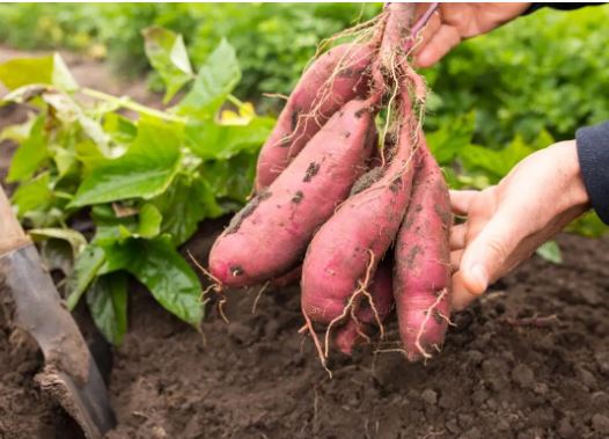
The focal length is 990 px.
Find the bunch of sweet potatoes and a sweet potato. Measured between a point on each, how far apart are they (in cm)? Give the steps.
Bunch of sweet potatoes: pixel (352, 198), depth ≈ 75.7 cm
Sweet potato: pixel (359, 233), depth ≈ 73.3 cm
Difference across the image ≈ 2.6 cm
Depth difference = 75.7 - 73.3 = 2.4 cm
Distance = √(difference across the image² + depth difference²) = √(2.6² + 2.4²) = 3.5 cm
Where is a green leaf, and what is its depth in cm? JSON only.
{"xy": [136, 167], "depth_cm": 97.2}
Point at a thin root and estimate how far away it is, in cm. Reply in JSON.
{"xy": [350, 304], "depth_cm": 72.6}
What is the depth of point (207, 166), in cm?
102.4
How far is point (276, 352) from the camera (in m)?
0.923
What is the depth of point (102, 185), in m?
0.953
